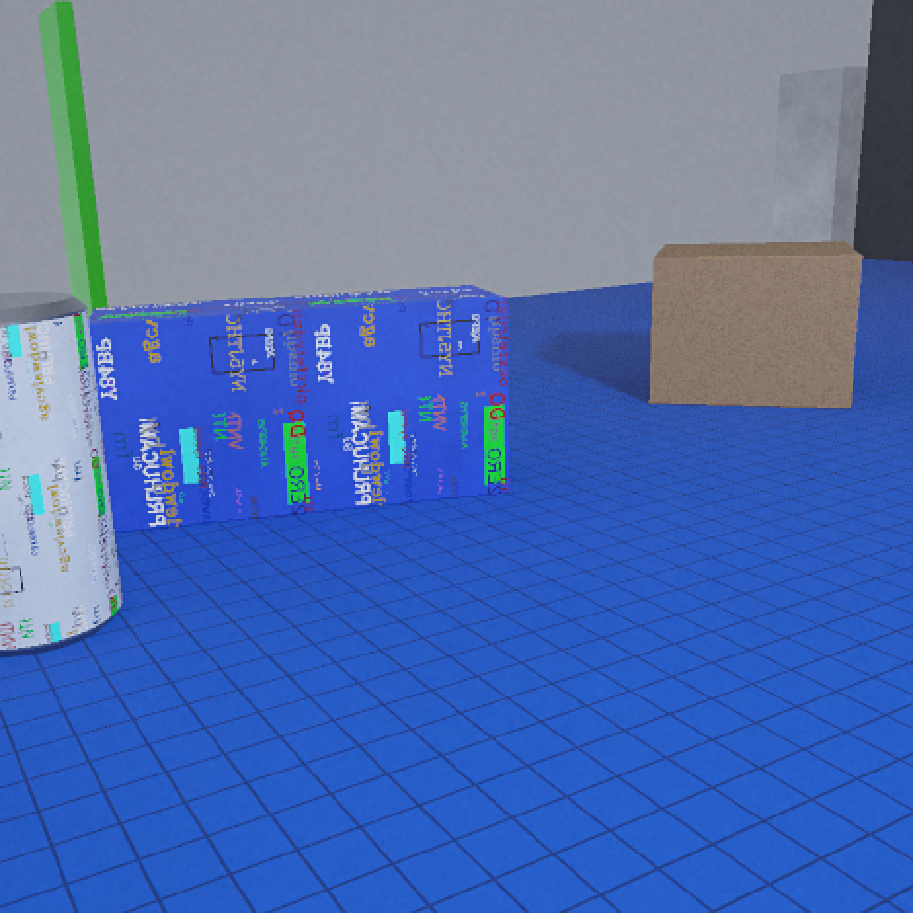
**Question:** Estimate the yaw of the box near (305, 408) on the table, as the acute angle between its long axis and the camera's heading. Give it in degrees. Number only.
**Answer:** 76

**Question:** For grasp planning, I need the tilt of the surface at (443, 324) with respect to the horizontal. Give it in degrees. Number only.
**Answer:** 90

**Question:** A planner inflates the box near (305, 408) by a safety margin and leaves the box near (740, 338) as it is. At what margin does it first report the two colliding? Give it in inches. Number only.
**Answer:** 7.2

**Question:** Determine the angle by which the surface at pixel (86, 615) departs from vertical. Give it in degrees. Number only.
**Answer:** 0

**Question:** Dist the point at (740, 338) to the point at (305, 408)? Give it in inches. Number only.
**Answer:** 13.1

